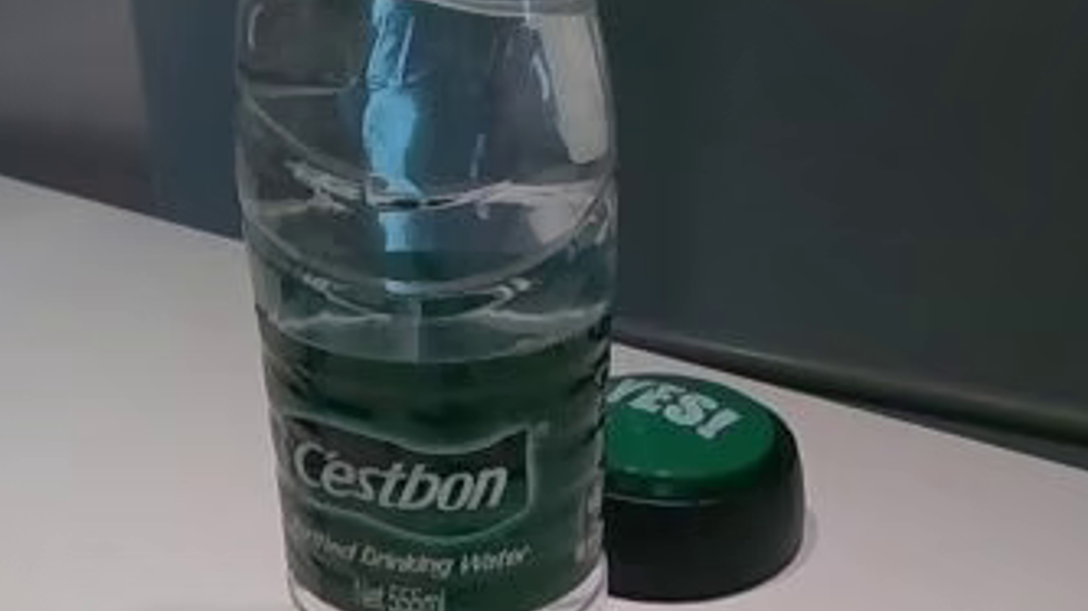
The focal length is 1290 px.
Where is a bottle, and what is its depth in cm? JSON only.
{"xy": [419, 63], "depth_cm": 16.8}
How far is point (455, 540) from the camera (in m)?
0.21
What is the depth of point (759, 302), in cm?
77.8
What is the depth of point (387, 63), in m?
0.17
